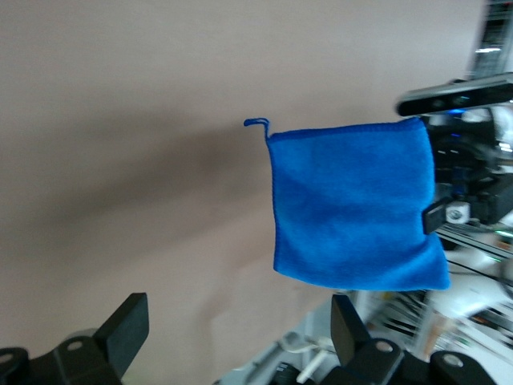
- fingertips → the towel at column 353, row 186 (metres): 0.178
